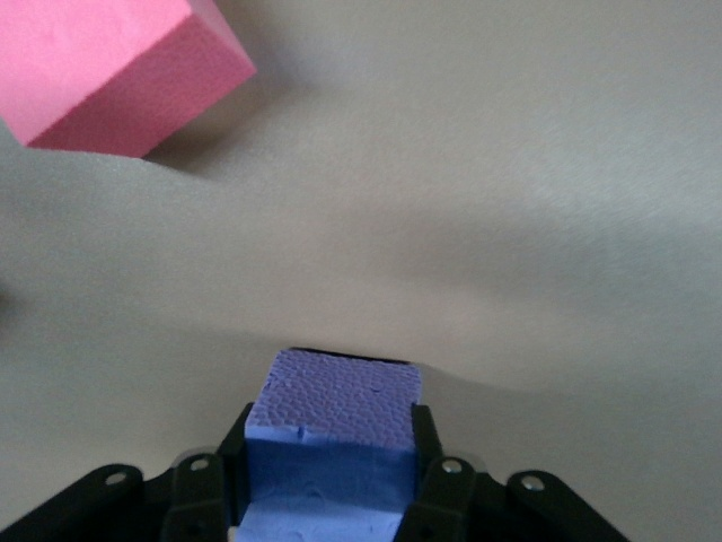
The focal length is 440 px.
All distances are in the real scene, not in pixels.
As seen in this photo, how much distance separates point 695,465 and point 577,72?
0.579 feet

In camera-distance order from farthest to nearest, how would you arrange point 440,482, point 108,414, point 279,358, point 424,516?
1. point 108,414
2. point 279,358
3. point 440,482
4. point 424,516

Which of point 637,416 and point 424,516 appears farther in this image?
point 637,416

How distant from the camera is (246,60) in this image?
0.155 metres

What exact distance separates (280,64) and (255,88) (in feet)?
0.043

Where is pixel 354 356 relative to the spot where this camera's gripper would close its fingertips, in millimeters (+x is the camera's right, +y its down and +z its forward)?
(6, -28, 25)

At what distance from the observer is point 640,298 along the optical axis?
0.179m

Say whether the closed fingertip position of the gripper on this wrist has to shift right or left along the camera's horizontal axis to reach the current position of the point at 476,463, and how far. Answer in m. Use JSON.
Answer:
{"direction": "right", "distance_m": 0.061}

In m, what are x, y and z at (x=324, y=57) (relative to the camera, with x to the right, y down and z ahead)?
(-0.015, -0.083, 0.165)

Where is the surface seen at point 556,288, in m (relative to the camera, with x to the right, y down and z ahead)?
(0.079, 0.005, 0.179)

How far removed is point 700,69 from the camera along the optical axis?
161mm

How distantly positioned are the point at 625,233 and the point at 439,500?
0.134 meters

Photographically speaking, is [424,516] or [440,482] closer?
[424,516]

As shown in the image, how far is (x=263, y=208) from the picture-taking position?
0.178 meters

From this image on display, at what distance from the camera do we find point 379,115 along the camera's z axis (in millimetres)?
168

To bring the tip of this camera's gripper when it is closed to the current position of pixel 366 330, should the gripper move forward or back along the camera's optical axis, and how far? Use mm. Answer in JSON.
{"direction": "forward", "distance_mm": 22}

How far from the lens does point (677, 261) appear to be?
0.574ft

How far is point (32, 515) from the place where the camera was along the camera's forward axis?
9.3 centimetres

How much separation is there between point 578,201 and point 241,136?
13.5cm

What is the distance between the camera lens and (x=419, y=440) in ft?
0.435

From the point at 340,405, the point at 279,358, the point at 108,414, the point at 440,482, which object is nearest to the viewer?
the point at 440,482

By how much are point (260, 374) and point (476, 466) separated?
0.347 ft

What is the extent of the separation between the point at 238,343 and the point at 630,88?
0.186 meters

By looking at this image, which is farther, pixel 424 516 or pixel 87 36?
pixel 87 36

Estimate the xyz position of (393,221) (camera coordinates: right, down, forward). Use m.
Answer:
(0.012, -0.022, 0.176)

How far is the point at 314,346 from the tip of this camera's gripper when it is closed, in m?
0.042

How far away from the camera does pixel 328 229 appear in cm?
17.8
